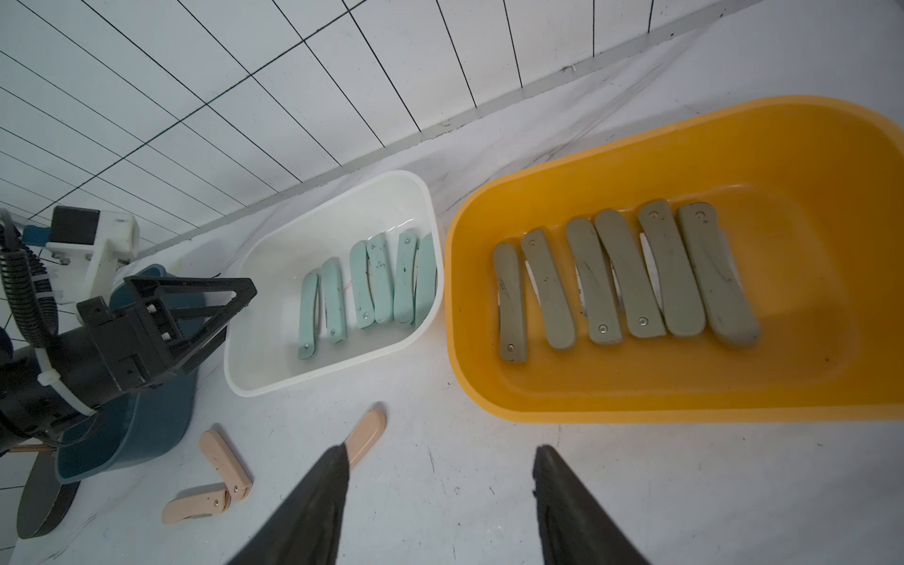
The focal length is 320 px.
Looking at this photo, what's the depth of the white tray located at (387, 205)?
33.5 cm
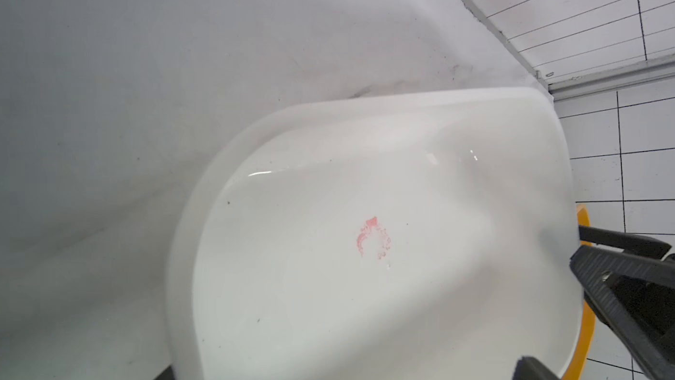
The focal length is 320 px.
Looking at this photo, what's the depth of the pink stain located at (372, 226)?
19.7 cm
